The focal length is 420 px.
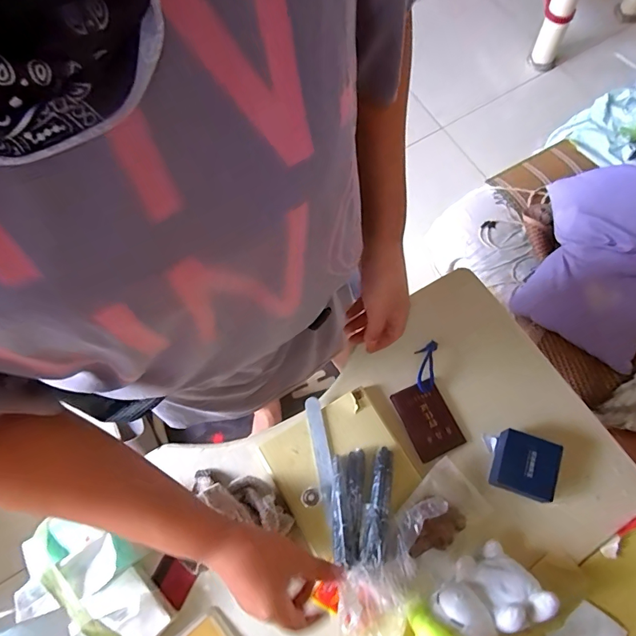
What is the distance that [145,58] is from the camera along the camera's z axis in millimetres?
168

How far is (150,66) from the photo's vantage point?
17.0cm

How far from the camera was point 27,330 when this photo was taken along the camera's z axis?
0.698 feet

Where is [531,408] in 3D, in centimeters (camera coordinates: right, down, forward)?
(32.8, 13.9, 60.0)

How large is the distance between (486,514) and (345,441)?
215mm

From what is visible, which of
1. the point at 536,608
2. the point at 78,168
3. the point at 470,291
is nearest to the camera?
the point at 78,168

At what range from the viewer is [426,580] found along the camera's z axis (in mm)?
443

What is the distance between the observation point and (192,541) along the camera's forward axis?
353 millimetres

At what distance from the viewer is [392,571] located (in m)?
0.457

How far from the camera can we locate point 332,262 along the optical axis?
33.2cm

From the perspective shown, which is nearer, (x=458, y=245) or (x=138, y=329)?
(x=138, y=329)

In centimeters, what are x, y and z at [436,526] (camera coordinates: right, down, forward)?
(15.0, 26.5, 49.3)

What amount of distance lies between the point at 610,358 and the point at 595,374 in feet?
0.149

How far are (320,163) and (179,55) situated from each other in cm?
8.2

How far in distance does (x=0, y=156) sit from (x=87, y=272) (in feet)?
0.169

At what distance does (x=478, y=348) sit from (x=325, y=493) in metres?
0.342

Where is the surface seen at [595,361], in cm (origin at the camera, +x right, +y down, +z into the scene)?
(62.4, 9.8, 87.5)

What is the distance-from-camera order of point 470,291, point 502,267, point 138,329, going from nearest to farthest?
point 138,329 → point 470,291 → point 502,267

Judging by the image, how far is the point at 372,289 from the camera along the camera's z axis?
46.2 cm

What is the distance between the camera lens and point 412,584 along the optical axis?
0.445m

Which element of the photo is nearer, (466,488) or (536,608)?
(536,608)

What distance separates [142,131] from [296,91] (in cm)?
7.1

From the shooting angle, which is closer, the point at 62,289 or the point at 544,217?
the point at 62,289
